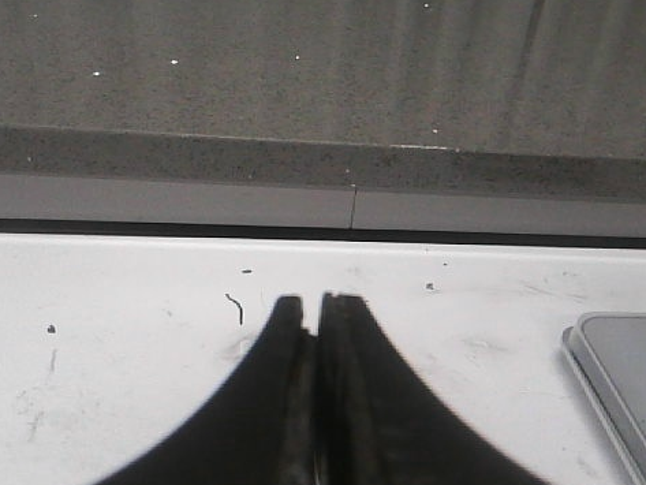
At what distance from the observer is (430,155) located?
20.91 inches

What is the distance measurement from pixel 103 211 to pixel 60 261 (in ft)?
0.170

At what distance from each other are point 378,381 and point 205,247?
18.67 inches

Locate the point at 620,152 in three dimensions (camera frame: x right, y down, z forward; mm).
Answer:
(246, -75, 553)

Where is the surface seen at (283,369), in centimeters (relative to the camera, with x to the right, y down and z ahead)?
(-0.5, 1.8, 9.5)

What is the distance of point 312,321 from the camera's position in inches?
19.38

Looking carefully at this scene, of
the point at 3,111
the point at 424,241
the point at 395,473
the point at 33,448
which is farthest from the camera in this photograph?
the point at 424,241

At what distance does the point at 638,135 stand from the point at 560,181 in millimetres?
95

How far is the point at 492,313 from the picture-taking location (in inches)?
20.41

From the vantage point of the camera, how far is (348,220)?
571 millimetres

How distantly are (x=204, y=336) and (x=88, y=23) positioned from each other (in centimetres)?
40.5

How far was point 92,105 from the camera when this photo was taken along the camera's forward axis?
533 mm

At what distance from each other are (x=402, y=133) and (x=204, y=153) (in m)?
0.162

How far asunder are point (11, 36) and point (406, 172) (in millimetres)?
411

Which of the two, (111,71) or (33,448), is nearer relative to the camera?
(33,448)

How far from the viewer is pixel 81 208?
1.775 ft

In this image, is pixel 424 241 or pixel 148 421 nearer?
pixel 148 421

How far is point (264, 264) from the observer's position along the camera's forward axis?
21.33 inches

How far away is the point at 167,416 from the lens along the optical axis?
412 mm

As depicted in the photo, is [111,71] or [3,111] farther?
[111,71]

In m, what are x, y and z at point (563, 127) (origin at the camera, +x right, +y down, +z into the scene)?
(0.211, -0.101, 0.585)

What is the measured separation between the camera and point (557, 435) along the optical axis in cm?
42.7

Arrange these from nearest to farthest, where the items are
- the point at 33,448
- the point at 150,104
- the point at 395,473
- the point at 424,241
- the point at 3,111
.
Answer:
the point at 395,473, the point at 33,448, the point at 3,111, the point at 150,104, the point at 424,241
